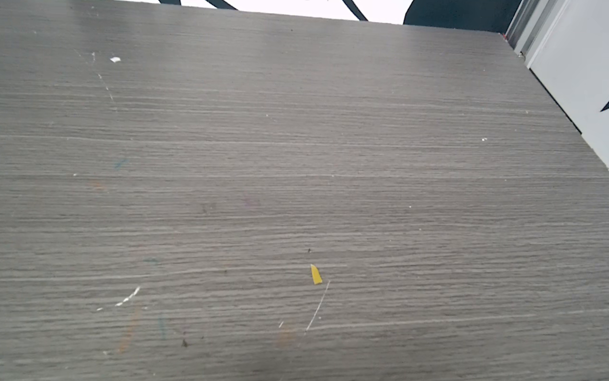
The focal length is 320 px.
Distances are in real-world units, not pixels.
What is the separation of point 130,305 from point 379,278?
127 millimetres

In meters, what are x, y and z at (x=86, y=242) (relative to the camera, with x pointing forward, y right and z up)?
(0.177, -0.116, -0.027)

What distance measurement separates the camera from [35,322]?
14.8 centimetres

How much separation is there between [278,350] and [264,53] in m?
0.27

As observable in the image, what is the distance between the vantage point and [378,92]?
30.3 cm

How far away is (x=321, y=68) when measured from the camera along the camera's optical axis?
320mm

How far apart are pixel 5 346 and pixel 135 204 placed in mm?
84

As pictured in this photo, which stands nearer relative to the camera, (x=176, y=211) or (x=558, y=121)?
(x=176, y=211)

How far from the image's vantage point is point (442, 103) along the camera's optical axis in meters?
0.30

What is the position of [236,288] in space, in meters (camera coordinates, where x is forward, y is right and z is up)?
(0.165, -0.035, -0.048)

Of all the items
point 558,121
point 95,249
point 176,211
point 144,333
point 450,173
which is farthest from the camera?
point 558,121

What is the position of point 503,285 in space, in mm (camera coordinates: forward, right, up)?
(176, 116, -52)

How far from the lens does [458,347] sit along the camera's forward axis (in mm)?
150

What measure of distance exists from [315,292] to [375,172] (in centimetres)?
10.1

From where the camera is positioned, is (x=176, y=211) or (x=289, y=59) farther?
(x=289, y=59)

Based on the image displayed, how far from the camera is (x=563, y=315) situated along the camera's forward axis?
0.544ft

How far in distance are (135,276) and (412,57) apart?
32.2 cm

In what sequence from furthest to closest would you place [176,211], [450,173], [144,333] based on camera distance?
[450,173] > [176,211] > [144,333]

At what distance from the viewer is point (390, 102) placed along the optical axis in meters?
0.29

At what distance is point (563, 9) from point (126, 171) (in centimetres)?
48.9

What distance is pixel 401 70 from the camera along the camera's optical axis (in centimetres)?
33.1

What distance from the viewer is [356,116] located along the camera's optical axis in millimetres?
274

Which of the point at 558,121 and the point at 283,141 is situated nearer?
the point at 283,141
